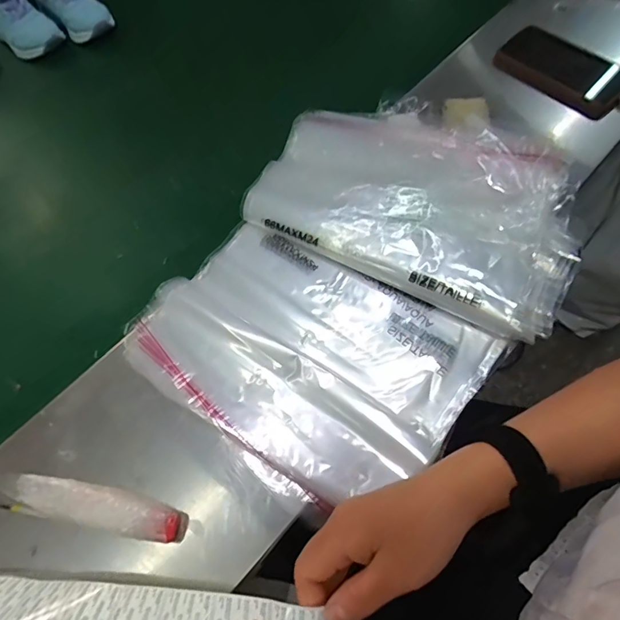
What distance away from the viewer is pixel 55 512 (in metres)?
0.378

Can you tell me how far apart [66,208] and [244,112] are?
1.190ft

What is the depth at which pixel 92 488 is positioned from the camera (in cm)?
38.4

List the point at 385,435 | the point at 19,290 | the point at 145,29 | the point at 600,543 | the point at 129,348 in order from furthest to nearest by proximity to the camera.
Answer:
the point at 19,290 → the point at 145,29 → the point at 129,348 → the point at 385,435 → the point at 600,543

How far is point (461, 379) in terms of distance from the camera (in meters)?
0.405

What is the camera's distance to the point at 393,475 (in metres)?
0.368

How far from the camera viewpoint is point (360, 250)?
17.42 inches

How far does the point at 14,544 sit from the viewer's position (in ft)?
1.244

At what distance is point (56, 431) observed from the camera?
16.56 inches

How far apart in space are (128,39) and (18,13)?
0.152m

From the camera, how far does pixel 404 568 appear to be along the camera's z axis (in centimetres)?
26.1

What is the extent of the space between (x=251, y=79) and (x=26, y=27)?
338 mm

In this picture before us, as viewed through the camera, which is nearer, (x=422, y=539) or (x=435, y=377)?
(x=422, y=539)

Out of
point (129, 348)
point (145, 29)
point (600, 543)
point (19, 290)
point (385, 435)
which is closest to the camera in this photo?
point (600, 543)

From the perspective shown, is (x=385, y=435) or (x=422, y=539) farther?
(x=385, y=435)

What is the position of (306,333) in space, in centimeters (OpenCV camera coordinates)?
(-0.3, 2.3, 43.9)

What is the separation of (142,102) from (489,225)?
610 millimetres

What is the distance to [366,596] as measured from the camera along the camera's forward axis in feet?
0.868

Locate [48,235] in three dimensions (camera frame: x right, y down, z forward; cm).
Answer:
(-46.4, -13.2, 81.2)

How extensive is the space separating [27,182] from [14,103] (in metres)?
0.123

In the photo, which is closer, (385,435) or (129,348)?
(385,435)

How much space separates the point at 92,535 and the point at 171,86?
0.662m

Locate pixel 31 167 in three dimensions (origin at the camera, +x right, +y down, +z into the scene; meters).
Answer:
(-0.471, -0.241, 0.775)
